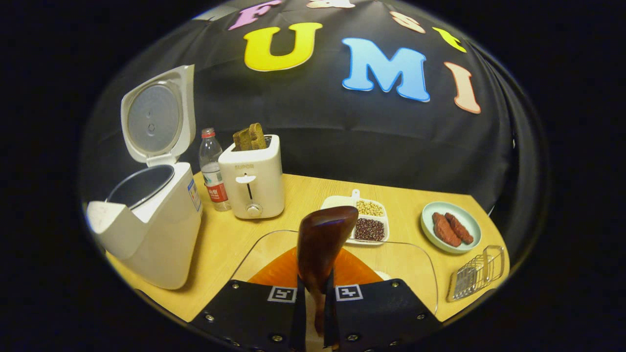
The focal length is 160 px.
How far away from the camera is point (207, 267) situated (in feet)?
0.631

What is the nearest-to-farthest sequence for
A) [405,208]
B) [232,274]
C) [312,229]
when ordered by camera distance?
1. [312,229]
2. [232,274]
3. [405,208]

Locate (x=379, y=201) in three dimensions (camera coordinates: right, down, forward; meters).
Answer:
(0.183, 0.070, 0.406)

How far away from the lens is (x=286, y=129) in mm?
548

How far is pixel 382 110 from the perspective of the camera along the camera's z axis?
1.544ft

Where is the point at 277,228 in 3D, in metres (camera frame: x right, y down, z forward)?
(-0.077, 0.117, 0.309)

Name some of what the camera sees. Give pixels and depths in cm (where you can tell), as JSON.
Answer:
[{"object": "glass dish", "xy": [420, 264]}, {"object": "wooden spoon", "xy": [320, 244], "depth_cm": 7.0}]

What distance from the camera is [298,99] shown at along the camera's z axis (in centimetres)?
48.9

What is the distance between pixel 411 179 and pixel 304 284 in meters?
0.627

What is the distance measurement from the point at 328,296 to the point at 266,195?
0.262m

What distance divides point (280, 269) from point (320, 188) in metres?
0.377

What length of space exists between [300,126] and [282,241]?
1.439 feet

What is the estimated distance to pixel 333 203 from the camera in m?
0.382

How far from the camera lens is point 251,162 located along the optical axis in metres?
0.262

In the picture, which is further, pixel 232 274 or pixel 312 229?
pixel 232 274

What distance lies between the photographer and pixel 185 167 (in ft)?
0.761

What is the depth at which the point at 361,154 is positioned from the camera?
1.825 ft

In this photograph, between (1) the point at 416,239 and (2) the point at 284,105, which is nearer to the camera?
(1) the point at 416,239
